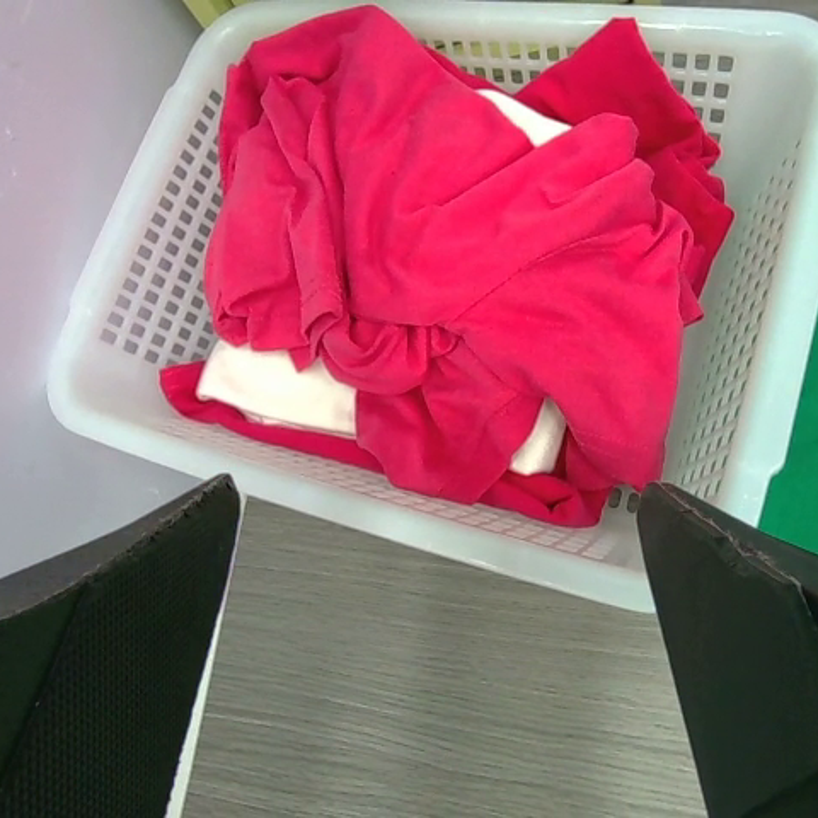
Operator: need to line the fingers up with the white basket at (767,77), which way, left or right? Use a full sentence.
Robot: For alignment with the white basket, the direction of travel is right.
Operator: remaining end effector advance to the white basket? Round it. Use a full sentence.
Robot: Depth-wise, along the approach, the white basket lies in front of the fingers by 23 centimetres.
